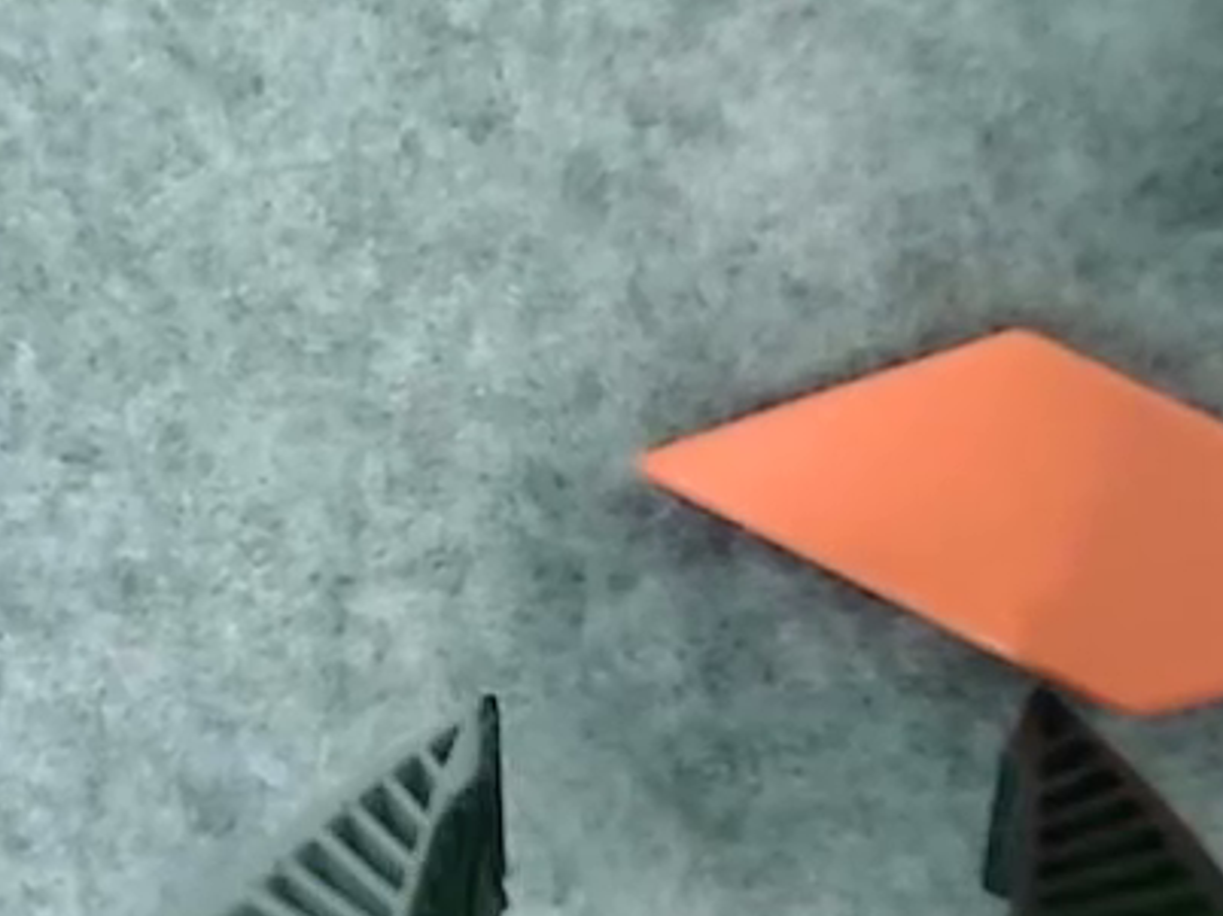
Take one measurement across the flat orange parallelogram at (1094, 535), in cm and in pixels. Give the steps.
Physical span ≈ 2.6 cm
Edges: (1030, 672), (1162, 394)
Span in pixels = √((1162 − 1030)² + (672 − 394)²) = 308 px
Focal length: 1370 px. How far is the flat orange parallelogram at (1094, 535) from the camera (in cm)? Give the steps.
Depth = focal length × physical span ÷ span in pixels = 1370 × 2.6 ÷ 308 = 11.6 cm
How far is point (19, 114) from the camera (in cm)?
12.9
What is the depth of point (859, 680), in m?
0.127
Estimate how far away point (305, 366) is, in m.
0.130
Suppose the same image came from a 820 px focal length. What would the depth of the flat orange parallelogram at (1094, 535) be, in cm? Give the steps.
Depth = focal length × physical span ÷ span in pixels = 820 × 2.6 ÷ 308 = 6.9 cm
